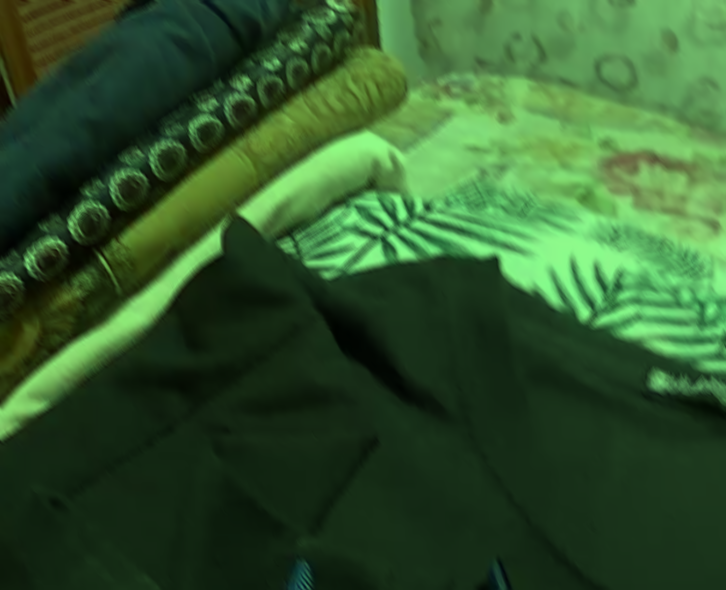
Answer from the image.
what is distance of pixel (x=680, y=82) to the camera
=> From the look of it, pixel (x=680, y=82) is 148.0 cm from the camera.
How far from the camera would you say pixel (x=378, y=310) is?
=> From the viewpoint of this photo, pixel (x=378, y=310) is 25.6 cm away.
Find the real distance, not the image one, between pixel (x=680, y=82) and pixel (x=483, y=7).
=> The segment joining pixel (x=680, y=82) and pixel (x=483, y=7) has a length of 71.3 cm.
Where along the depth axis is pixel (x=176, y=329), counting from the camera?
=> The estimated depth of pixel (x=176, y=329) from the camera is 29.5 cm.
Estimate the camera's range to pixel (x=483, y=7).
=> The depth at pixel (x=483, y=7) is 178.6 cm.
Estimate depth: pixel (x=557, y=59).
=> The depth of pixel (x=557, y=59) is 171.7 cm.
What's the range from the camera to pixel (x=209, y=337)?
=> The distance from the camera to pixel (x=209, y=337) is 27.9 cm.
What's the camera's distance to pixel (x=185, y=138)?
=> From where the picture was taken, pixel (x=185, y=138) is about 34.7 cm away.
